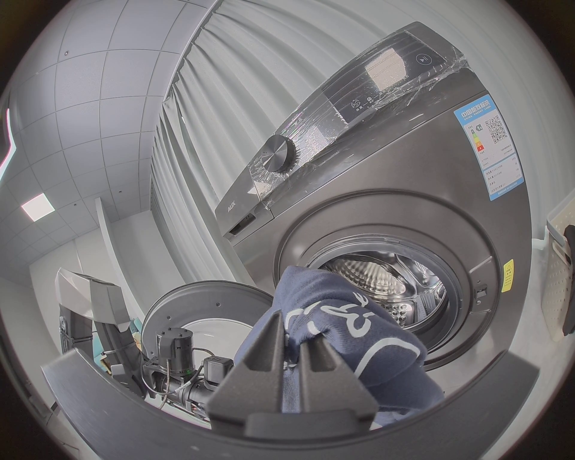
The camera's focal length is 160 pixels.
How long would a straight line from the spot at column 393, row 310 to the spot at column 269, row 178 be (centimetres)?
Roughly 62.5 centimetres.
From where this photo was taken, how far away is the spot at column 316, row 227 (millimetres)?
Roughly 267 millimetres.
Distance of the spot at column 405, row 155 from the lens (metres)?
About 0.145 metres.
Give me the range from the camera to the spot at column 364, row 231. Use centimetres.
22.2 centimetres or so.
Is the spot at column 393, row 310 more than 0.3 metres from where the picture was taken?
Yes
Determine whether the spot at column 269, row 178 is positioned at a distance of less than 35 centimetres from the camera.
Yes
